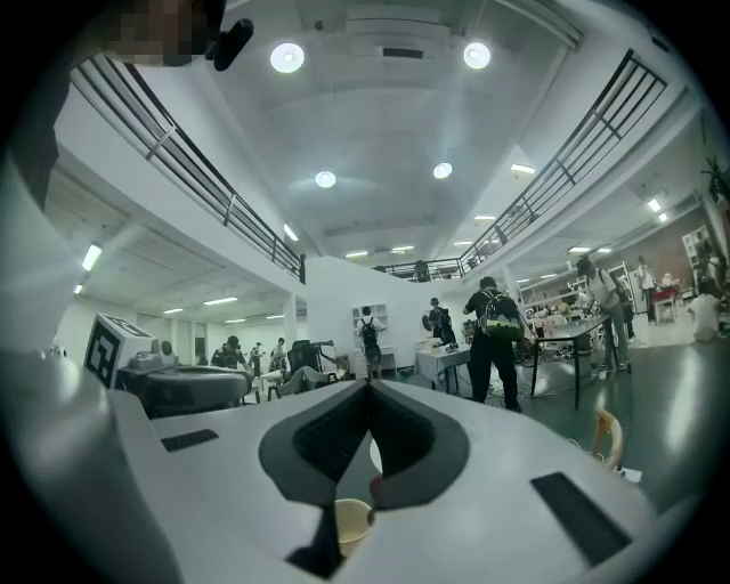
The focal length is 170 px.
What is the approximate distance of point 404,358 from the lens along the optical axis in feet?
15.866

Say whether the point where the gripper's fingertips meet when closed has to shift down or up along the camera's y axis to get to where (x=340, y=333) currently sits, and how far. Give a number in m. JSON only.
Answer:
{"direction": "down", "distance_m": 1.131}

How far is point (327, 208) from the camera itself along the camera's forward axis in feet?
21.375

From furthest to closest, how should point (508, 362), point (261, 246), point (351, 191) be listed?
1. point (351, 191)
2. point (261, 246)
3. point (508, 362)

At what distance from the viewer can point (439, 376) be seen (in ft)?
6.192

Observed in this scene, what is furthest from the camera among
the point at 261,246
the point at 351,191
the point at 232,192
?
the point at 351,191

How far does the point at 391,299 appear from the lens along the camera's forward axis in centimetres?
529.5

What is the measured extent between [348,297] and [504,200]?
8.035 meters

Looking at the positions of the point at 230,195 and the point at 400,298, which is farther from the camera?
the point at 400,298

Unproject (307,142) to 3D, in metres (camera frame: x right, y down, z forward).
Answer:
(-1.674, -4.222, 3.746)

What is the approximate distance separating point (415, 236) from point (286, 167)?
7.325m

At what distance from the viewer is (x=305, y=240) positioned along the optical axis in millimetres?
7654

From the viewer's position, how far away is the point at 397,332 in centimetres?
501.2

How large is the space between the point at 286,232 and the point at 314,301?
3724 millimetres

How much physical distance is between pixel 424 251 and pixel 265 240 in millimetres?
9462

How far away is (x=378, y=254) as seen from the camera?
34.981ft

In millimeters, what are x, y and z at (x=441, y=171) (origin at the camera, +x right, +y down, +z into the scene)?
(2230, -3662, 4316)

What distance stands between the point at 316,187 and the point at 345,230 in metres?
2.967

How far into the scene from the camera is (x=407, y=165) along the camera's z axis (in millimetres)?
5009

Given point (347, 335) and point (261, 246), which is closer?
point (261, 246)

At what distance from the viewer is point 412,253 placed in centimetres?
1069.0

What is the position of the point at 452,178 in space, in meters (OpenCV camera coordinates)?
(3.188, -4.343, 5.422)

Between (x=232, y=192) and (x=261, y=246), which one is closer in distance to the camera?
(x=232, y=192)

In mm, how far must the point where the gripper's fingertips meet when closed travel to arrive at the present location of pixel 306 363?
3476

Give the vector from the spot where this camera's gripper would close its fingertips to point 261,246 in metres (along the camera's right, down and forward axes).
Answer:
(-2.409, -1.120, 3.411)

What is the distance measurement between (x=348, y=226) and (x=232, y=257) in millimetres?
6292

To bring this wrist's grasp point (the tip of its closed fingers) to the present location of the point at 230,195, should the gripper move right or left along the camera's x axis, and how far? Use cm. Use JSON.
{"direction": "left", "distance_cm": 270.8}
